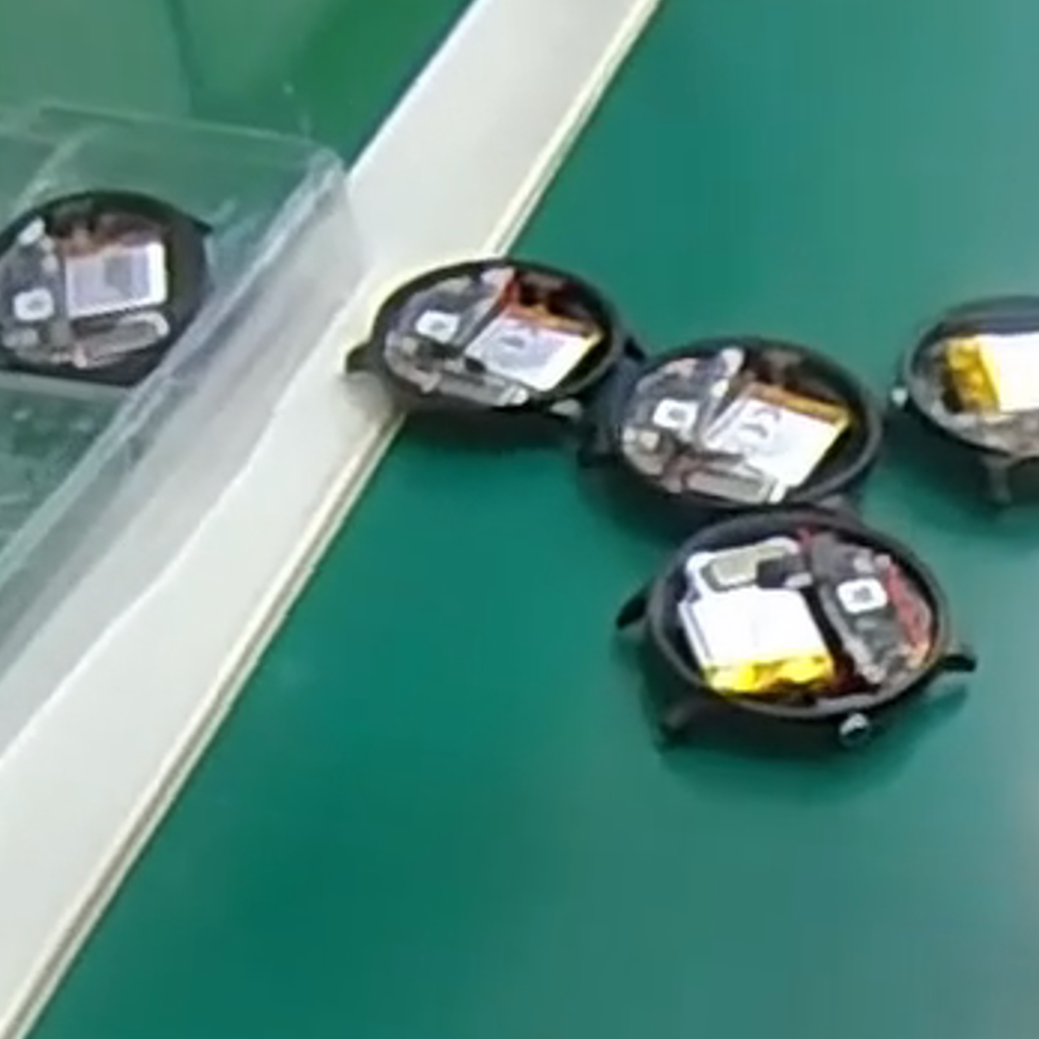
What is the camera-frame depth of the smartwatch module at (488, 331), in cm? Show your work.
Opposite edges: (375, 314), (623, 359)
Actual span parallel to the image plane: about 4.6 cm
Span in pixels = sqrt((623 - 375)^2 + (359 - 314)^2) = 252 px
Focal length: about 1940 px
Depth = focal length * actual span / span in pixels = 1940 * 4.6 / 252 = 35.4 cm
